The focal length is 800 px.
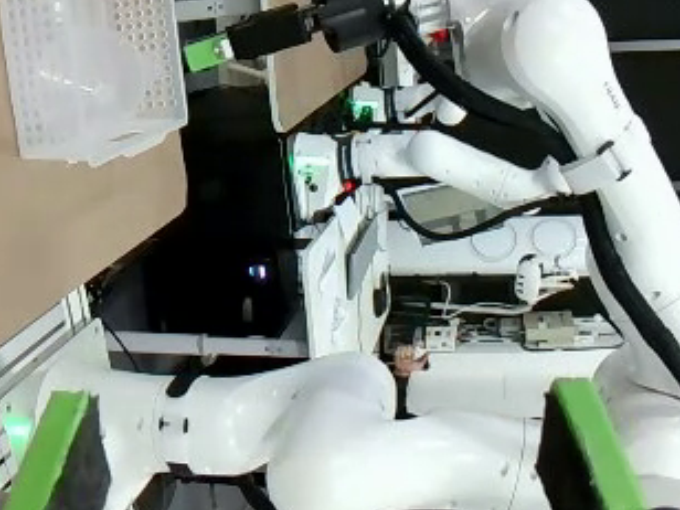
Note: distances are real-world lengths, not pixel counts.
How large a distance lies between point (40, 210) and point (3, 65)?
0.134m

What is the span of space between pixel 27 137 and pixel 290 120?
1.303m

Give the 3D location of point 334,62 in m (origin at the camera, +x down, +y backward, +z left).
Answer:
(-0.569, -2.327, 0.016)

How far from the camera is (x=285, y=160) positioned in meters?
1.902

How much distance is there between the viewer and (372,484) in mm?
731

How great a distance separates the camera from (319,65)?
2176mm

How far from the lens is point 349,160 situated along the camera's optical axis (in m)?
1.949

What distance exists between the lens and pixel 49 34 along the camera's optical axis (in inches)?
26.07

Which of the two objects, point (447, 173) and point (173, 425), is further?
point (447, 173)

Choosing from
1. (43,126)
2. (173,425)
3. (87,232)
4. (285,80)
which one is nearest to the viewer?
(43,126)

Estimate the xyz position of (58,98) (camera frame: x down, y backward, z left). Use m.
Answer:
(-0.126, -0.620, 0.231)

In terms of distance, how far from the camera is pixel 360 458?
0.732m

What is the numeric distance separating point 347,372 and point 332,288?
1.299 metres

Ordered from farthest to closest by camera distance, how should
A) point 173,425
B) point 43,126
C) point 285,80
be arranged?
1. point 285,80
2. point 173,425
3. point 43,126

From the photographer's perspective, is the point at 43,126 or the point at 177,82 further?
the point at 177,82

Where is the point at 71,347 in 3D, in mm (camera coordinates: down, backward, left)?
(115, -923, 321)

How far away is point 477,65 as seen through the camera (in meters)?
0.668

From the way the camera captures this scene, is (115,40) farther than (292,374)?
No

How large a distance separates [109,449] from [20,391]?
0.386 feet

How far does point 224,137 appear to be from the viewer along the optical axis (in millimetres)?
2265

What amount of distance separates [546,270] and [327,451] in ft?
7.497

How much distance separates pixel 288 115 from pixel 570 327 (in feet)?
11.199

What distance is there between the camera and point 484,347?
508.8 cm
